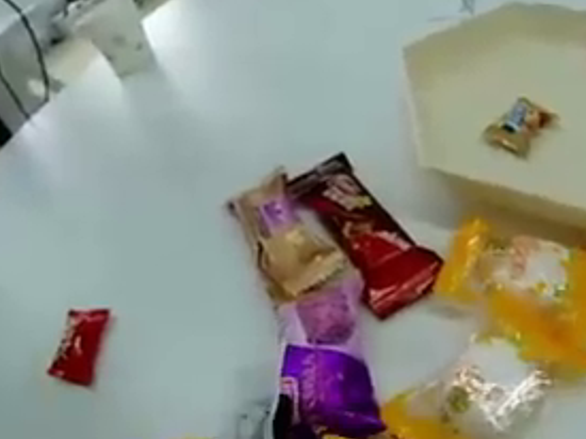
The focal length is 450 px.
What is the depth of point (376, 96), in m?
0.292
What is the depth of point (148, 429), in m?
0.190
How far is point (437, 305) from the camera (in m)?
0.181
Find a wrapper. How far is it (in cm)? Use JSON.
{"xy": [327, 376], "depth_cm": 16.0}
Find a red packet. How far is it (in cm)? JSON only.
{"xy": [397, 269], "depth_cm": 18.9}
